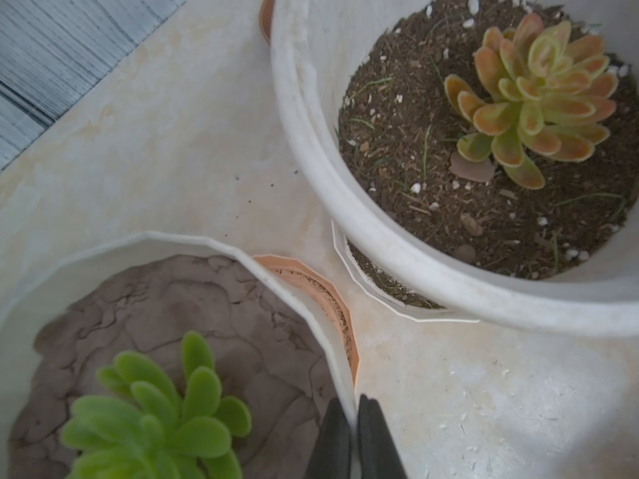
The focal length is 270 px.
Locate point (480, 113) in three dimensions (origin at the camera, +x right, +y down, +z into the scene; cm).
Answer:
(6.4, -4.7, 10.3)

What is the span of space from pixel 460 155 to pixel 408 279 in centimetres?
7.7

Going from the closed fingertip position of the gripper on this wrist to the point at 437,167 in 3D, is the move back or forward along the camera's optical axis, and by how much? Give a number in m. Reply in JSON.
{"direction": "forward", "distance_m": 0.024}

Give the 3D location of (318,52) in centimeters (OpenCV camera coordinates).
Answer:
(0.0, -5.9, 9.4)

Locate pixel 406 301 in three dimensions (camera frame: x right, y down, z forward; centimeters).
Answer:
(6.2, 4.2, 18.3)

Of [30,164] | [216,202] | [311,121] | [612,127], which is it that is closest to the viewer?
[311,121]

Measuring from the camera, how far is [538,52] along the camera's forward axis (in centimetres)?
10.0

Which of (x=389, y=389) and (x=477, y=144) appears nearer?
(x=477, y=144)

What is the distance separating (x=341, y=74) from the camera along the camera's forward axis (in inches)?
4.70

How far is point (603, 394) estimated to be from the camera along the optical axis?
0.156 metres

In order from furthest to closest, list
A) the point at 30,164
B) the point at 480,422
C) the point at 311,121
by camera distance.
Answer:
1. the point at 30,164
2. the point at 480,422
3. the point at 311,121

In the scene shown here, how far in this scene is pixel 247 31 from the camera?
0.273 meters

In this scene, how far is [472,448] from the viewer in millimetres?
164

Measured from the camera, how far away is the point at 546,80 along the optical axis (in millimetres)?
98

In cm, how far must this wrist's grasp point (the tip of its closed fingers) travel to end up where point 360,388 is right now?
10.5

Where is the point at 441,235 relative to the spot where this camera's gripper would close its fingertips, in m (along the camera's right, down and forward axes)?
(0.043, -0.057, 0.019)

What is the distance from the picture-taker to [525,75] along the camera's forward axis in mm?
101

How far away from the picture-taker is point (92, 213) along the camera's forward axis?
0.877 ft

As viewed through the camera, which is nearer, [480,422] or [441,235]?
[441,235]

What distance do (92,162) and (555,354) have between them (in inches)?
16.31

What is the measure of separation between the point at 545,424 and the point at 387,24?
0.798ft

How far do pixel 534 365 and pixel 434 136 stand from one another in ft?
0.539

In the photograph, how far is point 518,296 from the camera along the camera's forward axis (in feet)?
0.193

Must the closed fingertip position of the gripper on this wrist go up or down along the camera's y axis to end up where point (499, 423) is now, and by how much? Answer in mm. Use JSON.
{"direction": "down", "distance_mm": 61}

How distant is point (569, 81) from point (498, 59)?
27 mm

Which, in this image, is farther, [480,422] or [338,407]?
[480,422]

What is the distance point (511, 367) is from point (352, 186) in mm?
183
